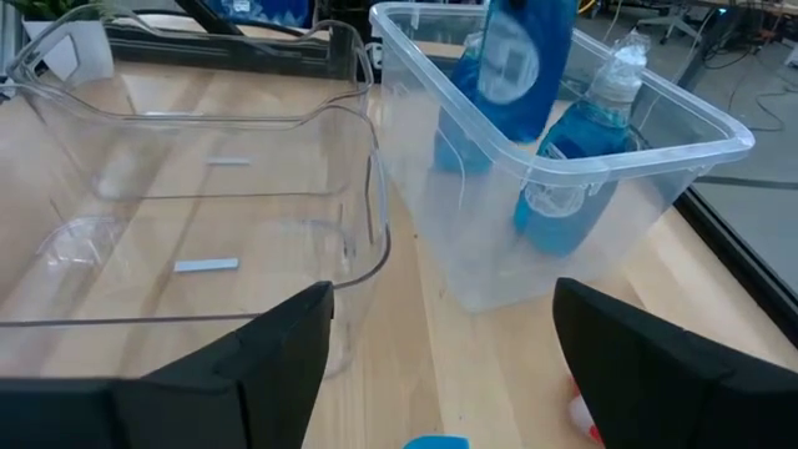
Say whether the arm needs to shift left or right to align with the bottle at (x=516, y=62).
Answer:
right
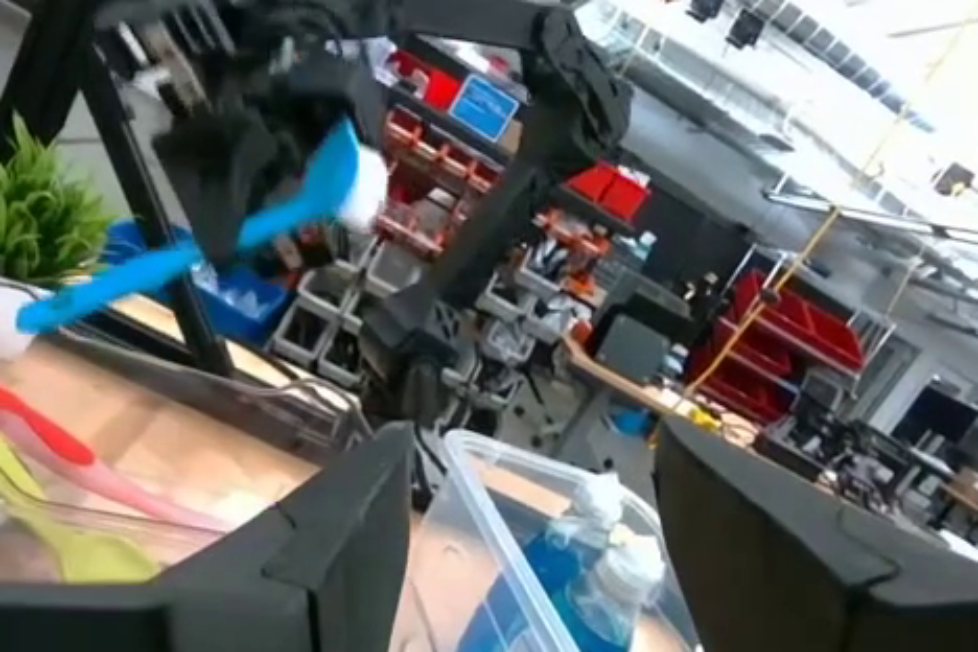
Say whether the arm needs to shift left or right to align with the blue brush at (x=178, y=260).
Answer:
left
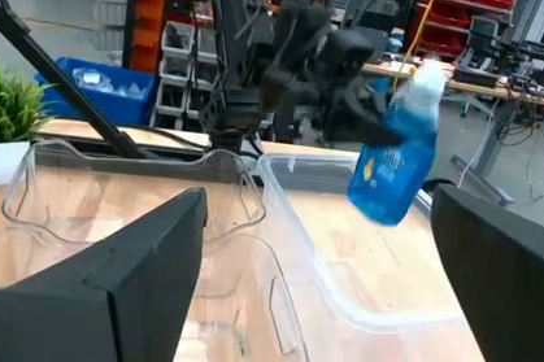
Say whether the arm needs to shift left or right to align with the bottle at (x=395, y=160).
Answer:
right
